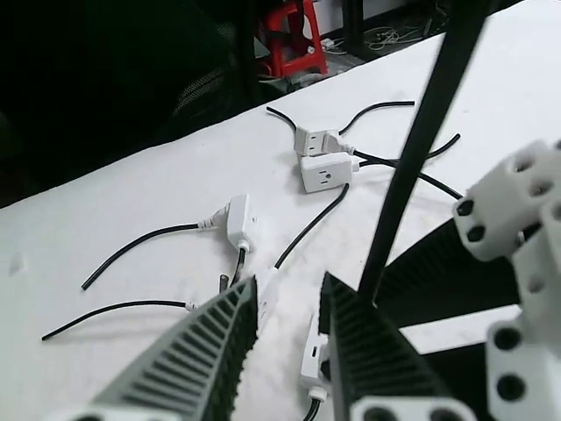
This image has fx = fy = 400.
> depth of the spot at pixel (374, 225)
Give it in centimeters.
approximately 32.0 cm
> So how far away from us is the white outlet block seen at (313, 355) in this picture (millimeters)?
approximately 260 mm
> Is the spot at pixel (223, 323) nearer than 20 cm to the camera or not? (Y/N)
Y
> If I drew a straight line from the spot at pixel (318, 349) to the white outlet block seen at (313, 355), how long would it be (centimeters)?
approximately 0.6 cm
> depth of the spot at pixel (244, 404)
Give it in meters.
approximately 0.247 m
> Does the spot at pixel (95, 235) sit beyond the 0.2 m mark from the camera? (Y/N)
Y
